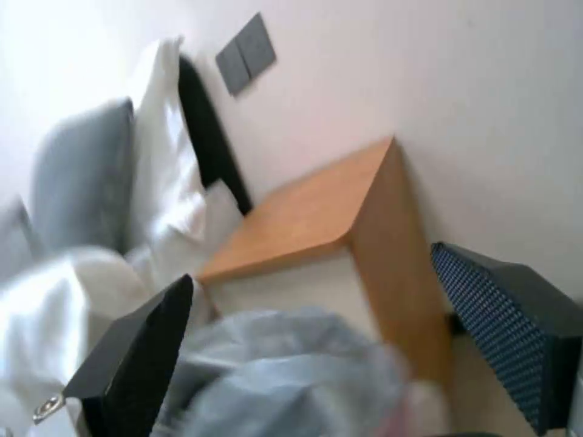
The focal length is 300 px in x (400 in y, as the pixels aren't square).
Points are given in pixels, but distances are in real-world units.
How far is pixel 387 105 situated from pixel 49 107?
4.922ft

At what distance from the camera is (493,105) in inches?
22.43

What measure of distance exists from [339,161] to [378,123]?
11.7cm

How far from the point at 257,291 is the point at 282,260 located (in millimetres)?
109

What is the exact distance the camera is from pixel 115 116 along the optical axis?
2.410 ft

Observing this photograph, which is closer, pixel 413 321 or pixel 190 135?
pixel 413 321

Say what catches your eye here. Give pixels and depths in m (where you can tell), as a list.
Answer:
- table (309, 218): 0.550 m
- garbage bag (291, 376)

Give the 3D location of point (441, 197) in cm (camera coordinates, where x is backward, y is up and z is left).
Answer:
(-68.8, 4.0, -34.8)

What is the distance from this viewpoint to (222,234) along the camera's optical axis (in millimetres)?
825

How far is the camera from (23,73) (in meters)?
1.32

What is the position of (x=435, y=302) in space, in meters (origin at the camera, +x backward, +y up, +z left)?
(-0.728, -0.152, -0.354)

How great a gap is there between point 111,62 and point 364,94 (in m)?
0.89

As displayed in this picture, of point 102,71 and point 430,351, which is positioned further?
point 102,71

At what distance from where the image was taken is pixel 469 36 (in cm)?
54.5

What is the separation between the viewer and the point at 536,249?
2.093 ft

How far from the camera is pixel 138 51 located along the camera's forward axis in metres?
0.95

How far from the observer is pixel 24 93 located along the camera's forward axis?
1.39 metres
